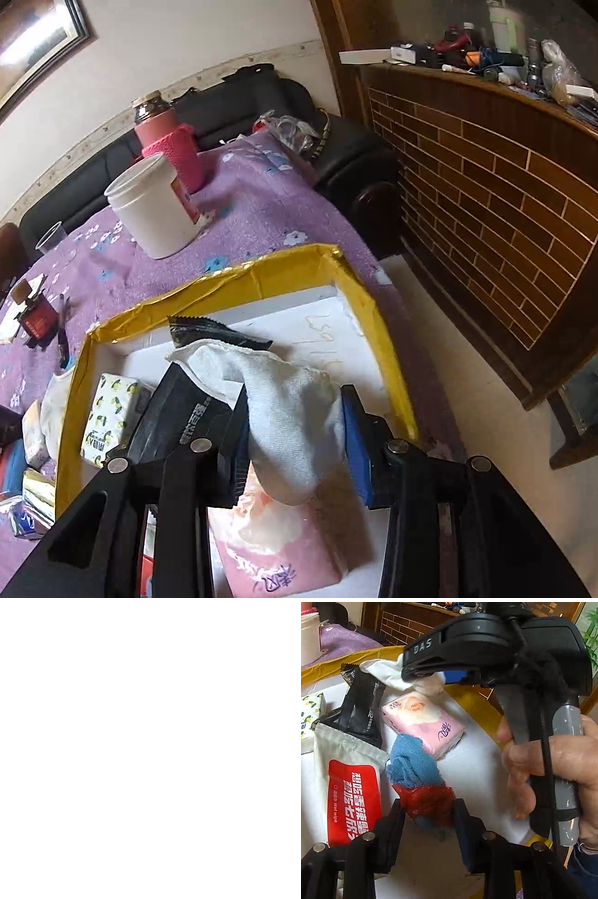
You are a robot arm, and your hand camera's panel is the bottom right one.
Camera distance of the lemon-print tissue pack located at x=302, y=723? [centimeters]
approximately 12.1 cm

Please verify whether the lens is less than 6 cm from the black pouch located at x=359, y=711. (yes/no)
no

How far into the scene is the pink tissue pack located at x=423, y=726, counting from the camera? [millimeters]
approximately 161 mm

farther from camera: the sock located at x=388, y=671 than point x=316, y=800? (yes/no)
yes

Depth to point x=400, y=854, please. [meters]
approximately 0.113 m

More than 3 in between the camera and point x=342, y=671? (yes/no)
yes

